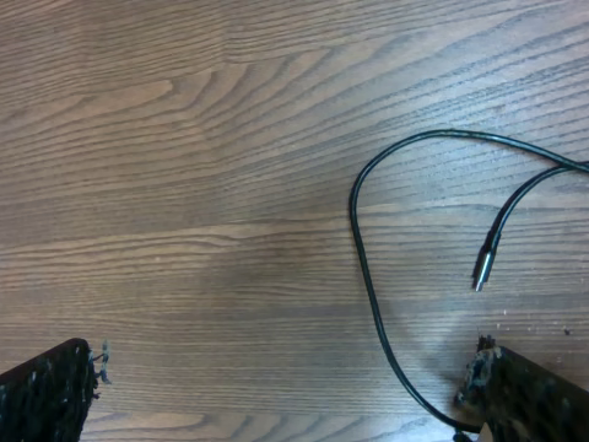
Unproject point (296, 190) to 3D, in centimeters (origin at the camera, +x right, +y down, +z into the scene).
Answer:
(0.1, -2.3, 30.8)

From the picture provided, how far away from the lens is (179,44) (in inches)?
12.56

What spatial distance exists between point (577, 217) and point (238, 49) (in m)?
0.271

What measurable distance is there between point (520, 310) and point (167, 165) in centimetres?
29.1

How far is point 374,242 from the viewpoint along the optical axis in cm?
29.9

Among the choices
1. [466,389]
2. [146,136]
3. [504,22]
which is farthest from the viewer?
[146,136]

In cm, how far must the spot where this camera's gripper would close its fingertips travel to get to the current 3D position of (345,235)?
21.3

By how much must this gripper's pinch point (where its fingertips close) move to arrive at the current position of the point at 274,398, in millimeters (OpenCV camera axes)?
(-15, 112, 232)

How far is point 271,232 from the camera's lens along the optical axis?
0.315 metres

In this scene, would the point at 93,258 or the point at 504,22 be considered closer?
the point at 504,22

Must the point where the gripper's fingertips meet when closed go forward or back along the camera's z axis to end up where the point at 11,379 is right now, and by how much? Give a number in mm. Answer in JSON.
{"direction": "back", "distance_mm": 25}

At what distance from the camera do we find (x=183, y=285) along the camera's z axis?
33.6cm

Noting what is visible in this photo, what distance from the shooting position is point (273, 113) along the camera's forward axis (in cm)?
30.7

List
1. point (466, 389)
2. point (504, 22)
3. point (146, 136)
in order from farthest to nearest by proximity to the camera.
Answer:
1. point (146, 136)
2. point (466, 389)
3. point (504, 22)

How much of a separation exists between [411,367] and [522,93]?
21.0 centimetres

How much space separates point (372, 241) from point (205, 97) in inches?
6.82

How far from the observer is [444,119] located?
0.281 metres

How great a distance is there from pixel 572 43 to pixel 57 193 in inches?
16.44

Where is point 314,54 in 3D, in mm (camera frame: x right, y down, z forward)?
(15, -124, 297)

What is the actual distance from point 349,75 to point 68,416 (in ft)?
0.889

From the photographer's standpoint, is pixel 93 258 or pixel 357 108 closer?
pixel 357 108

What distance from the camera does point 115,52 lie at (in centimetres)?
33.2

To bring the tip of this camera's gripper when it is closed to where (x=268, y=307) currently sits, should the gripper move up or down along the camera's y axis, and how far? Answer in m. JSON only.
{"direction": "down", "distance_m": 0.036}

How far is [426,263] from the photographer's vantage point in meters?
0.292

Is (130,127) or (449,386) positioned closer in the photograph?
(449,386)

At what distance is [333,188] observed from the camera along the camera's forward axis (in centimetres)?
30.2

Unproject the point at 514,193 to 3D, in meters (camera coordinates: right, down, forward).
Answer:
(0.152, -0.019, 0.275)
